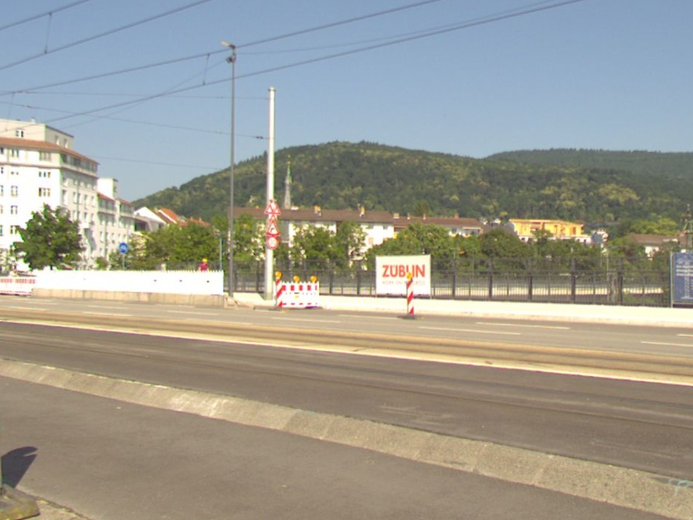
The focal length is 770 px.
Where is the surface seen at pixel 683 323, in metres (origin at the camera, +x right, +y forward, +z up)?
(9.68, 21.44, -1.76)

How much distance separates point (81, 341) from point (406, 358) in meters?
6.42

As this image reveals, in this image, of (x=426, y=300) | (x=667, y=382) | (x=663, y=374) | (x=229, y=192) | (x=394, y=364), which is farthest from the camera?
(x=229, y=192)

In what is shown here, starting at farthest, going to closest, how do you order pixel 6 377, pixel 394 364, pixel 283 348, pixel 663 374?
pixel 283 348, pixel 6 377, pixel 394 364, pixel 663 374

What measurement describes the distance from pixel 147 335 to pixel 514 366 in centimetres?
776

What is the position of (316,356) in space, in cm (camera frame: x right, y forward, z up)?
(-40, 1097, -132)

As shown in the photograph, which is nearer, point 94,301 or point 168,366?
point 168,366

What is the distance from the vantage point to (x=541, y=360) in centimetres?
1044

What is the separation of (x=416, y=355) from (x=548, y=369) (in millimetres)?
2255

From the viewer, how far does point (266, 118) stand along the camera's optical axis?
3590 cm

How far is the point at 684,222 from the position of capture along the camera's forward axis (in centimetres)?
4581

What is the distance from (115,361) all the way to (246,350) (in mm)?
1902

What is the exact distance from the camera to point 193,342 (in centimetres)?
1312

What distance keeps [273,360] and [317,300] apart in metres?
21.4

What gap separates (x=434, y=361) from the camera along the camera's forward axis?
10.1 meters

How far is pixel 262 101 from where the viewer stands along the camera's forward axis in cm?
3574

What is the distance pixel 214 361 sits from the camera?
419 inches

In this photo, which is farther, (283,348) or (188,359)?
(283,348)

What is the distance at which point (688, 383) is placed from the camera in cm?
802

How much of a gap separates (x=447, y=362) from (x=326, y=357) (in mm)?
1719

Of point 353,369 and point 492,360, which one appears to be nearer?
point 353,369

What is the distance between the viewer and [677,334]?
19.1 m

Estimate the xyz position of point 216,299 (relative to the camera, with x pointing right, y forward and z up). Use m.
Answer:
(-5.25, 32.24, -1.58)
